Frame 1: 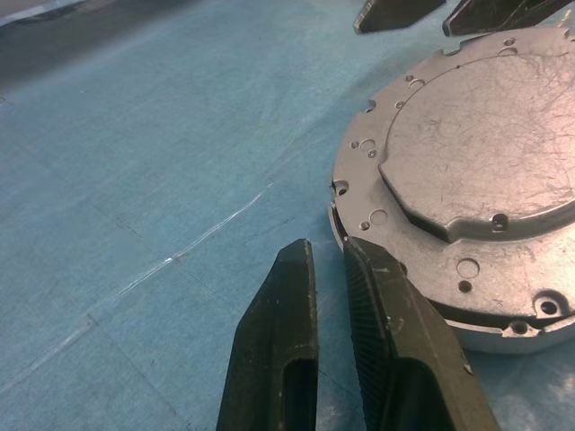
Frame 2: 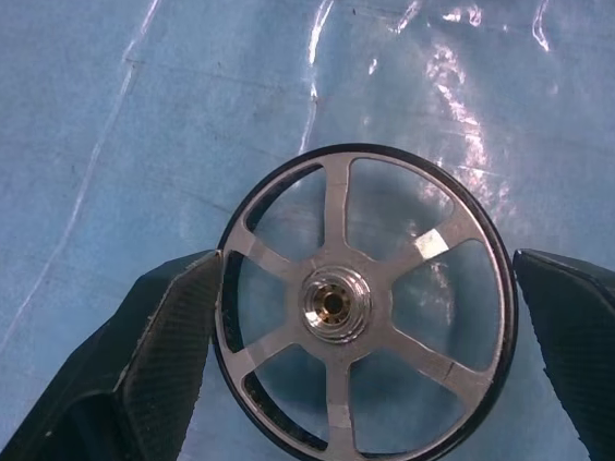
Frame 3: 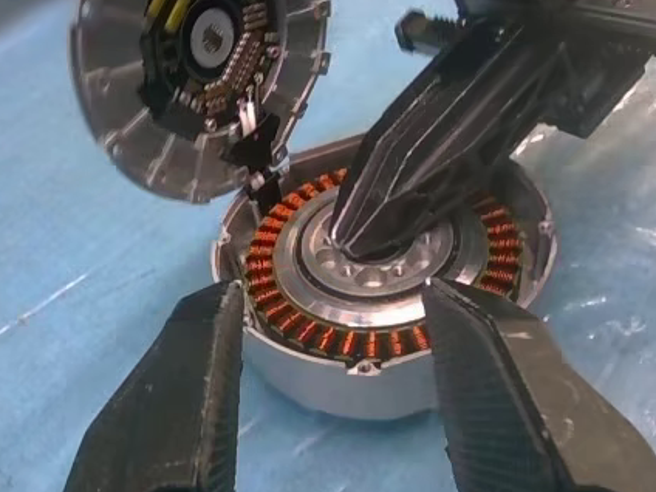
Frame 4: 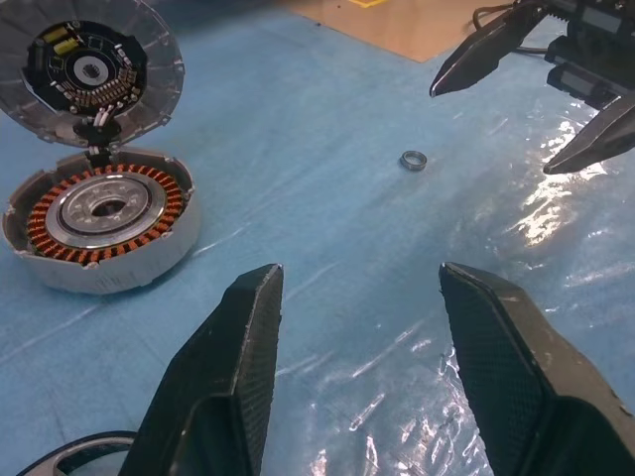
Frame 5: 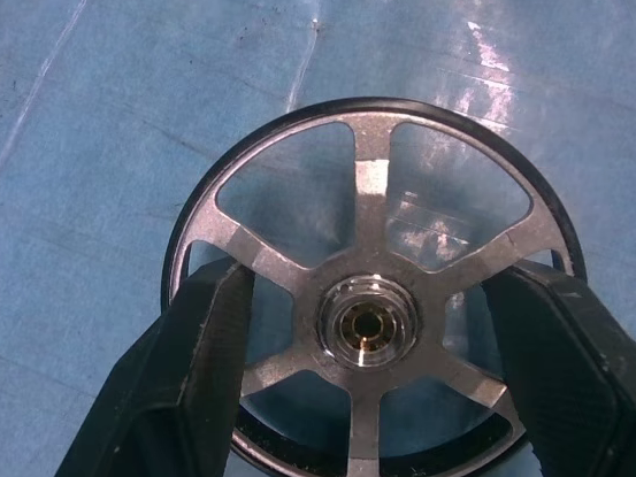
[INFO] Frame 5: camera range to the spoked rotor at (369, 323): 0.093 m
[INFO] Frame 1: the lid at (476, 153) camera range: 0.097 m
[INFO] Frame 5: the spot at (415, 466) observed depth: 0.100 m
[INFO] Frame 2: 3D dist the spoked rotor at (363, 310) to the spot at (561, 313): 0.041 m
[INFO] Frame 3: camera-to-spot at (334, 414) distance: 0.168 m
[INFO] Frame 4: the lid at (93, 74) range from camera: 0.201 m
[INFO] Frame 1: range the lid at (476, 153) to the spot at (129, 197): 0.153 m
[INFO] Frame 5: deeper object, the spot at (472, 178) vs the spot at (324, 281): The spot at (472, 178)
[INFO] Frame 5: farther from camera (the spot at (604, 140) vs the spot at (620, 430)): The spot at (604, 140)
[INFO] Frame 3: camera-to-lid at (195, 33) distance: 0.163 m
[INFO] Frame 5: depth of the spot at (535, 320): 0.078 m
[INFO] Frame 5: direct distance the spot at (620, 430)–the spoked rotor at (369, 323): 0.045 m
